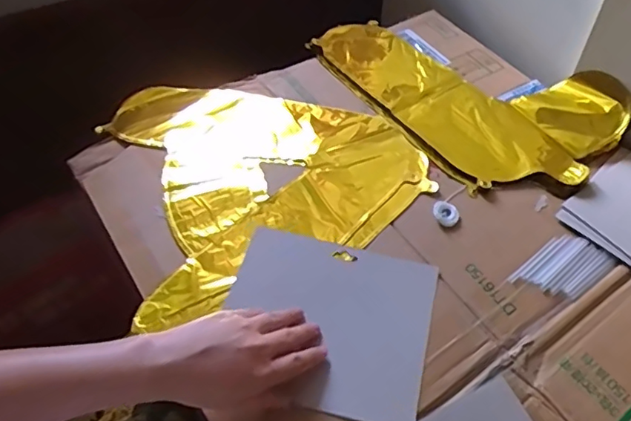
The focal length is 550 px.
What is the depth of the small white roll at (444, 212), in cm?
60.3
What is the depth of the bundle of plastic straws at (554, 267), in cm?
56.6
